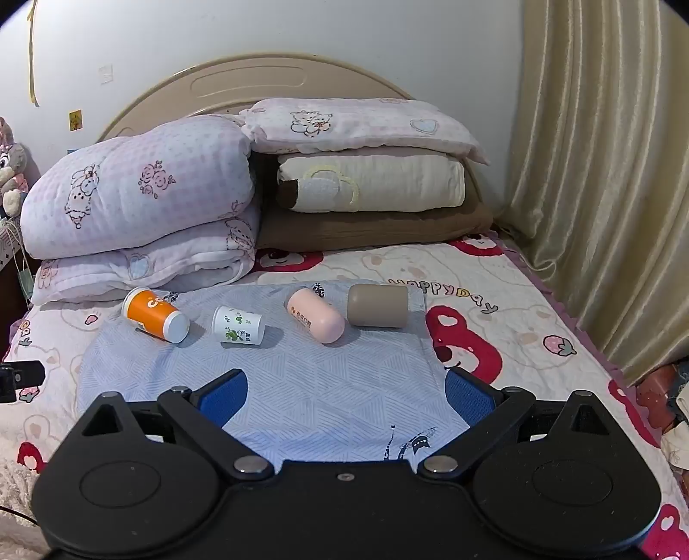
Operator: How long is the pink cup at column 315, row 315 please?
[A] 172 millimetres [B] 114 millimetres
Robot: B
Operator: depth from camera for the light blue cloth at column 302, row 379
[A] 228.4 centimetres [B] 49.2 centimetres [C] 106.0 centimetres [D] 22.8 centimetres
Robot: B
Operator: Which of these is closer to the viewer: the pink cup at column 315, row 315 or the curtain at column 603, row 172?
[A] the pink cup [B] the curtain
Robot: A
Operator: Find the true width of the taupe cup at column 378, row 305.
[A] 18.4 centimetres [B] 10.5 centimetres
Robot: B
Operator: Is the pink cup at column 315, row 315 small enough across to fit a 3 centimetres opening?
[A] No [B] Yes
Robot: A
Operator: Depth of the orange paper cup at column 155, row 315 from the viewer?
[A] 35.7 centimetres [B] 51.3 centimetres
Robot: B
